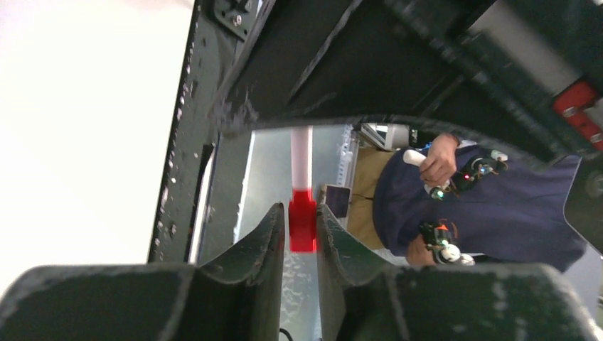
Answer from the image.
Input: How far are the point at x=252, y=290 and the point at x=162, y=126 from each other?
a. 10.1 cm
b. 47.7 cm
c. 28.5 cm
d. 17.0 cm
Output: c. 28.5 cm
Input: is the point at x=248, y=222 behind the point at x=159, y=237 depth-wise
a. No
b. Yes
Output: b. Yes
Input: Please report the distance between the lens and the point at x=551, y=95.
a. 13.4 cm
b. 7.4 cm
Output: b. 7.4 cm
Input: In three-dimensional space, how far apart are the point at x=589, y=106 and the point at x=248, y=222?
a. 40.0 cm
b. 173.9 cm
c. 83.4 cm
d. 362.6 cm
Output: a. 40.0 cm
